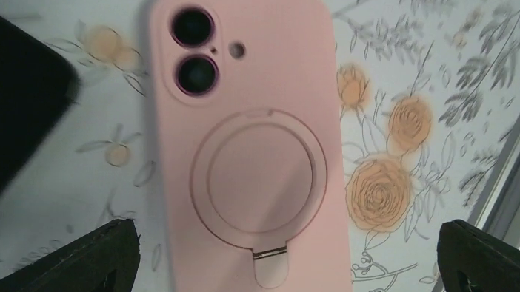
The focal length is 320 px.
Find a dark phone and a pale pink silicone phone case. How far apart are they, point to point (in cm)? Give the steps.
Dark phone: pixel (23, 86), depth ≈ 10.9 cm
Pale pink silicone phone case: pixel (252, 155), depth ≈ 12.8 cm
Difference across the image ≈ 8.1 cm
Depth difference = 12.8 - 10.9 = 1.9 cm
Distance = √(difference across the image² + depth difference²) = √(8.1² + 1.9²) = 8.3 cm
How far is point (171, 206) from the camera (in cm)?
11.9
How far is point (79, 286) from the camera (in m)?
0.07
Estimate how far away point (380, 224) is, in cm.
16.3
